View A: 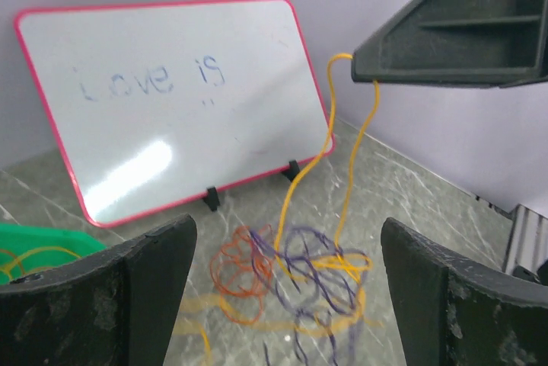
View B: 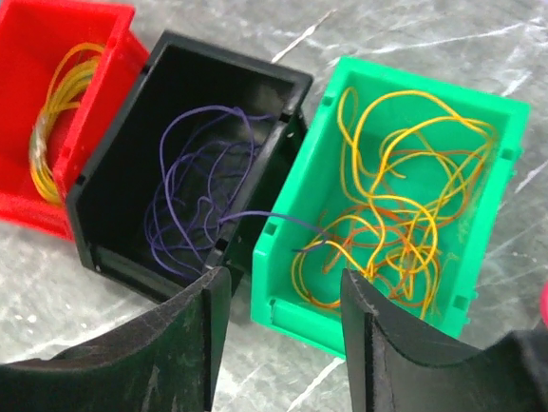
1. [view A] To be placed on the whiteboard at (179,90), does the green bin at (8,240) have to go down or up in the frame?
up
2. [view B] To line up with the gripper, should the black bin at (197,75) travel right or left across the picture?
right
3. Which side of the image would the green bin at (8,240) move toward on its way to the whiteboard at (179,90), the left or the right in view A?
right
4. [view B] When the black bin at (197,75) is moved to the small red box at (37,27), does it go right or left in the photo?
left
